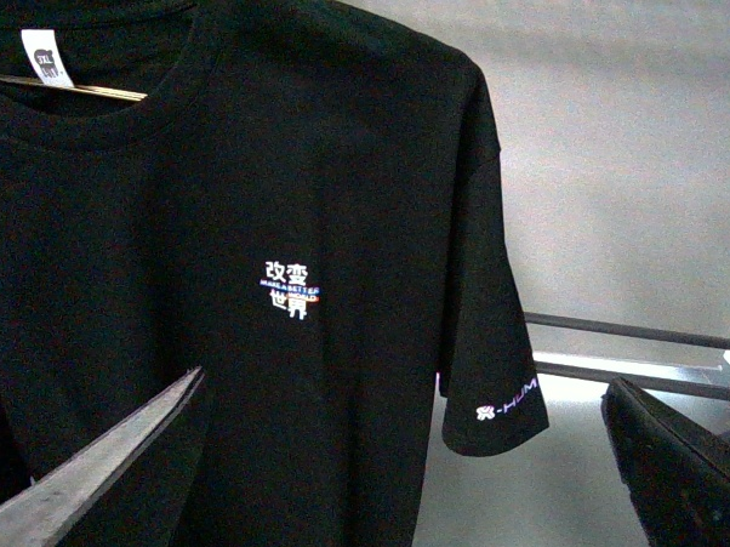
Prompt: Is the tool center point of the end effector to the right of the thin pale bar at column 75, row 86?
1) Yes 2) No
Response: 1) Yes

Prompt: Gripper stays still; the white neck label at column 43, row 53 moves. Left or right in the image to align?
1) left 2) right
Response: 2) right

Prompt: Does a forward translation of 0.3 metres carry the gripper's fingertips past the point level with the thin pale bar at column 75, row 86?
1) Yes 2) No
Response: 1) Yes

